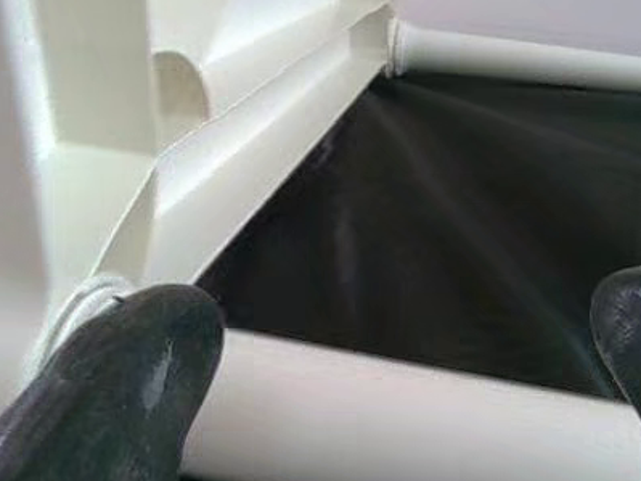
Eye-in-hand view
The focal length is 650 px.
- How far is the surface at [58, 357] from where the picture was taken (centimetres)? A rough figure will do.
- Looks like 7 cm.
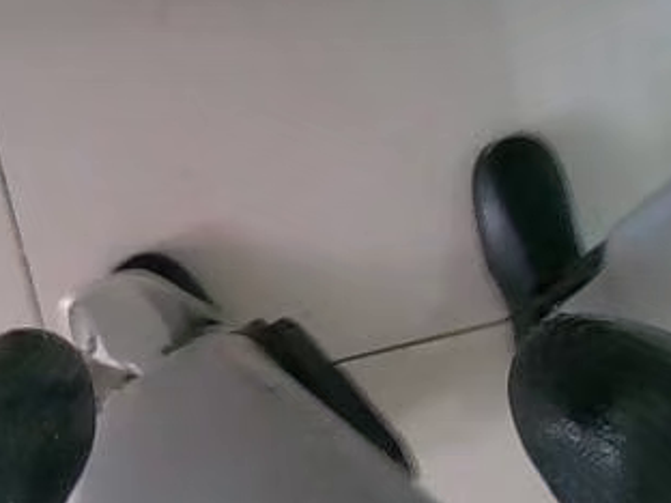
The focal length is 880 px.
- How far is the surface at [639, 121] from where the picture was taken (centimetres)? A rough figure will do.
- Looks like 66 cm.
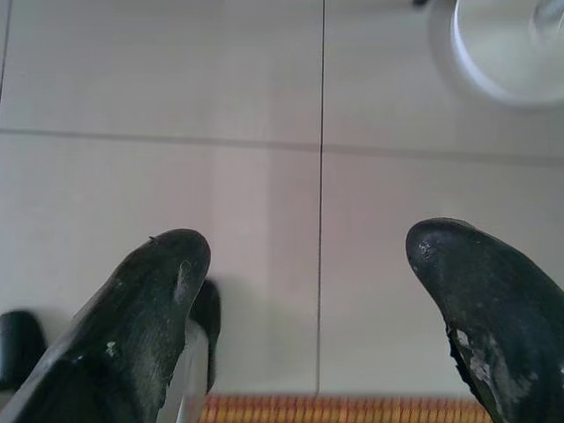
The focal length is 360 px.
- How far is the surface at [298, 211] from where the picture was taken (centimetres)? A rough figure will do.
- Looks like 66 cm.
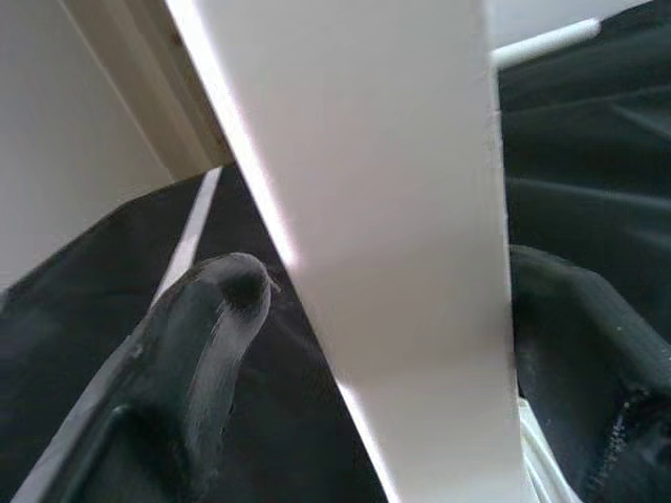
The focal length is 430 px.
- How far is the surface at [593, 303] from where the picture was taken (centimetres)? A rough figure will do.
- Looks like 6 cm.
